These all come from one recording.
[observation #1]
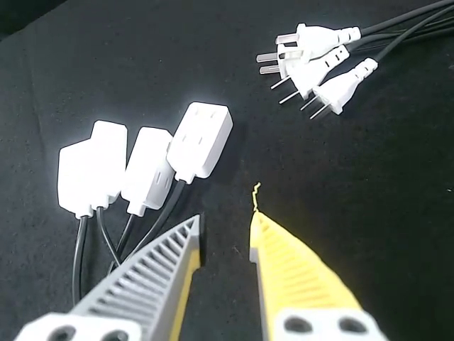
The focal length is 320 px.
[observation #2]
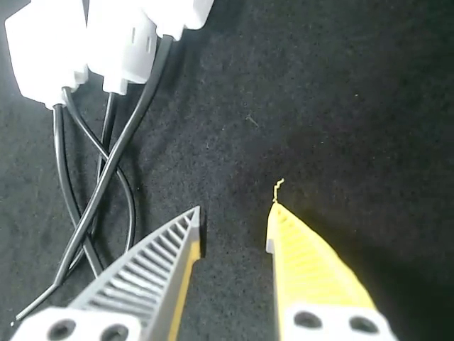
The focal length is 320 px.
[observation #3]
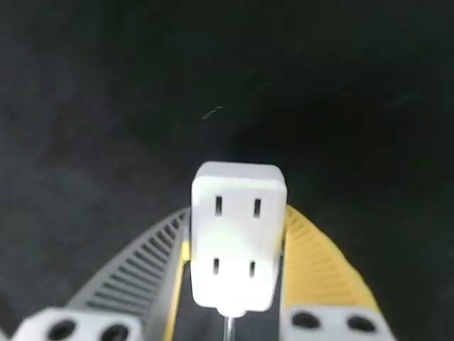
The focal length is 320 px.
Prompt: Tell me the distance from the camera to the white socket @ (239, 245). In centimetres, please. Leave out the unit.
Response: 10.9

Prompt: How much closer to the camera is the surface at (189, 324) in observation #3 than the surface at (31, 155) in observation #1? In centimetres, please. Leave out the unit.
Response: 10.8

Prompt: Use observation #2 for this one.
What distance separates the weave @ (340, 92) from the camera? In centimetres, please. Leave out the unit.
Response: 13.2

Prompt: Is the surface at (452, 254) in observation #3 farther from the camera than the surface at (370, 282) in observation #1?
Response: No

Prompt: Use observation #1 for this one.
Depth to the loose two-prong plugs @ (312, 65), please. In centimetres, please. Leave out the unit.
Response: 21.3

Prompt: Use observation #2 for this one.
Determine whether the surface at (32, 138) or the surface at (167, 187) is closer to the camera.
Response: surface at (167, 187)

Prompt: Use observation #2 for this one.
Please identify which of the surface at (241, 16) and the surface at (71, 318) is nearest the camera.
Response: surface at (71, 318)

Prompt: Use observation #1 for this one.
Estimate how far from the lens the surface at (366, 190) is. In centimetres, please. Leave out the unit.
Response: 18.8

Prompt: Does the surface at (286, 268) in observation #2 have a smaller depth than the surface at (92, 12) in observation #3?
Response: Yes

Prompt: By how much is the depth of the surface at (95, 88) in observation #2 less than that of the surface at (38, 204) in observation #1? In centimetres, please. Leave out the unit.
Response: 7.3

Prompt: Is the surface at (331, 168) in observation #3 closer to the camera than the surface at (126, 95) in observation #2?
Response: Yes

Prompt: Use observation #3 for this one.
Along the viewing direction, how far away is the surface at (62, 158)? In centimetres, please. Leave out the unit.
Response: 14.1

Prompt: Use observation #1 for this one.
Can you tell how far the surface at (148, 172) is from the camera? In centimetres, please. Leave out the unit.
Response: 20.3

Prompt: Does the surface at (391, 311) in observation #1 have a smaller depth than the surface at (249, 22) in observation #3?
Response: No

